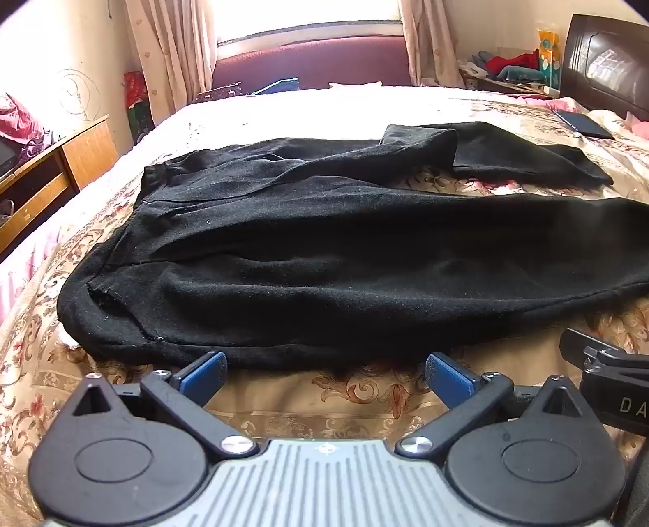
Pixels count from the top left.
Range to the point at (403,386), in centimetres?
17.8 centimetres
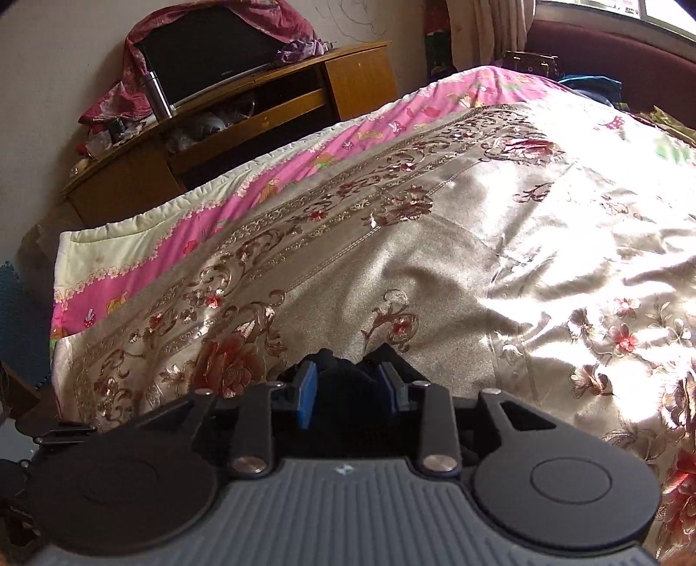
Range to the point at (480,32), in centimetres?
132.3 centimetres
